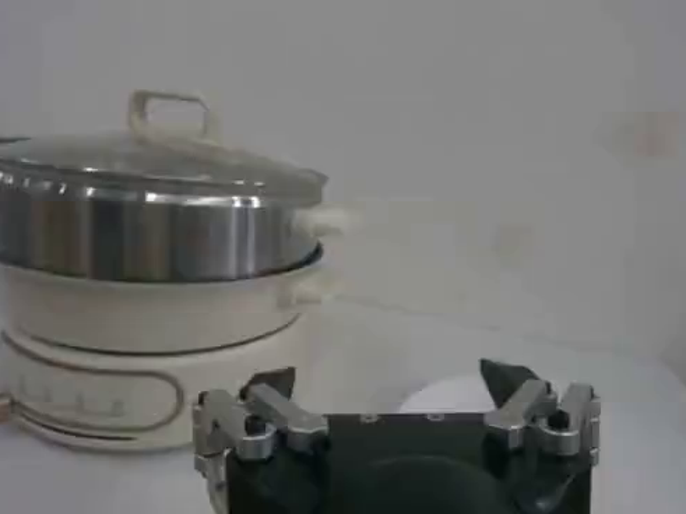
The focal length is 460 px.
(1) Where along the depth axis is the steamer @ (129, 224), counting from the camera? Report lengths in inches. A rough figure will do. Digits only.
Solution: 12
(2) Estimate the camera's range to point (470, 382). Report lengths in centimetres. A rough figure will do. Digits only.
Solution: 49
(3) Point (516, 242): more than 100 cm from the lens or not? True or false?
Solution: False.
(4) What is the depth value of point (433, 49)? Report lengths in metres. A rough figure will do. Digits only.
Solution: 0.62
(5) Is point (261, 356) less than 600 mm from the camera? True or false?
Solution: True.
